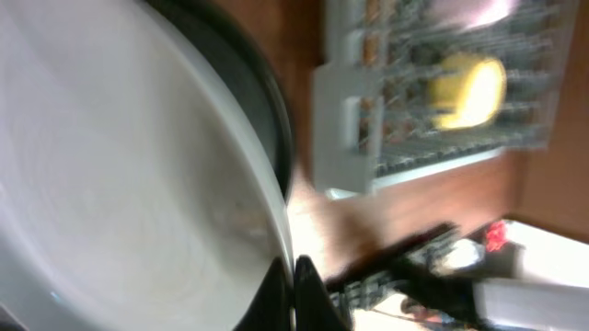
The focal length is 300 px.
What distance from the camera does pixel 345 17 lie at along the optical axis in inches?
13.09

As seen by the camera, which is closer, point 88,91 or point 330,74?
point 88,91

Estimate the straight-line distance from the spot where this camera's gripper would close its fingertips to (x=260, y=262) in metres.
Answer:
0.027

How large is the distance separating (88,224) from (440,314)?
49.3cm

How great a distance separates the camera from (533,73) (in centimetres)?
58.7

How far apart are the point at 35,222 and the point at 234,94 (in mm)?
222

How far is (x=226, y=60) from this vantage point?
0.309 metres

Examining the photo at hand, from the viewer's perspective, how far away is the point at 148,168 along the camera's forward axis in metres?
0.123

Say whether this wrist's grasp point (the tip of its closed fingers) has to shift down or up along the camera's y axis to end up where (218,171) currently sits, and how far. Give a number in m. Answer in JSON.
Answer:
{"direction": "up", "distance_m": 0.032}

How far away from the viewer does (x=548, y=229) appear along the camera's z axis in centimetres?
75.1

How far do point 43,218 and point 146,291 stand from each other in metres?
0.057

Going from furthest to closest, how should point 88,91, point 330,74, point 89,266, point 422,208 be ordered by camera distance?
point 422,208, point 330,74, point 89,266, point 88,91

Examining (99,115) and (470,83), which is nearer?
(99,115)

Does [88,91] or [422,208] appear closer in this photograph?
[88,91]

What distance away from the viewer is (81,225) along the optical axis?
0.443 ft

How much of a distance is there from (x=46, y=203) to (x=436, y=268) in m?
0.606

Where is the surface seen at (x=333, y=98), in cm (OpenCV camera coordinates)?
(4.5, -8.1, 36.0)

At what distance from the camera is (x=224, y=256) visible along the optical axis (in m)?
0.127

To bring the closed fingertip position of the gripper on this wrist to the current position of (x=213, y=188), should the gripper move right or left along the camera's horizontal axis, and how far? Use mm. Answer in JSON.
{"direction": "left", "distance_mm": 31}

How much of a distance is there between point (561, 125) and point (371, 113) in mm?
670

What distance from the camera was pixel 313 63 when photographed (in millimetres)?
369

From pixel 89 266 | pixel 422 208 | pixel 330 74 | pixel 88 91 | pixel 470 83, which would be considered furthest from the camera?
pixel 422 208

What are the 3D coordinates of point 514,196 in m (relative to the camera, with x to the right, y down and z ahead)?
(0.566, 0.077, 0.764)

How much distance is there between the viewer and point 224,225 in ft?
0.401

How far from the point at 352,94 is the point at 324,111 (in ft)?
0.151

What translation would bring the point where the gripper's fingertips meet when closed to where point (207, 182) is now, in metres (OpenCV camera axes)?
(-0.034, -0.027, 0.023)

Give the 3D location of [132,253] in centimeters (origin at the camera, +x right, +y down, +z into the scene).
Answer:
(-7.5, 4.0, 13.6)
